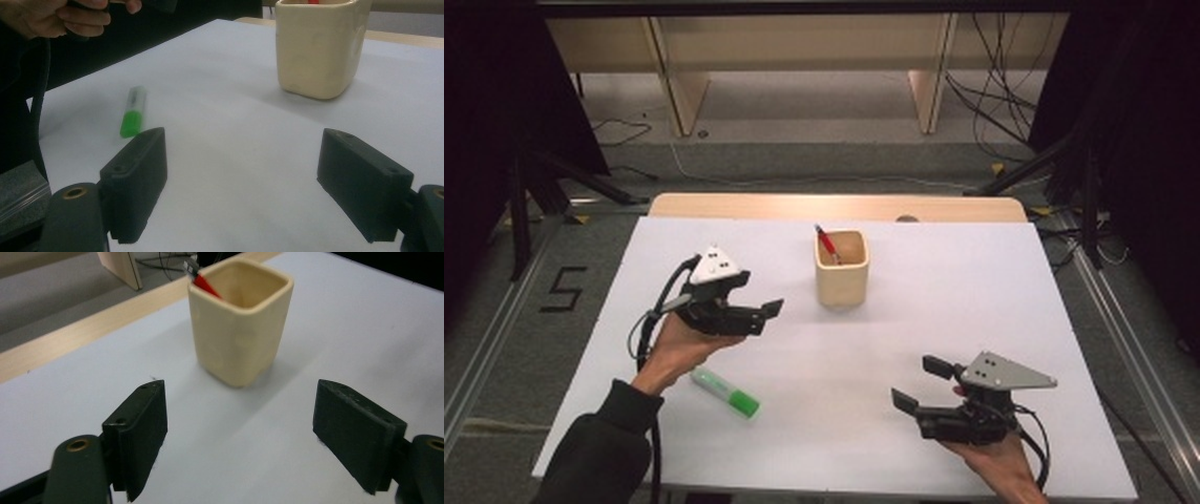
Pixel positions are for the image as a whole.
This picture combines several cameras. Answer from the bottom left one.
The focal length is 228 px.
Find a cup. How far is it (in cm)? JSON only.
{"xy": [239, 321], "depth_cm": 19.3}
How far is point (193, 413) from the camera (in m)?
0.256
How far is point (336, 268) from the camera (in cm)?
46.1
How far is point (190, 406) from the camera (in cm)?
26.1
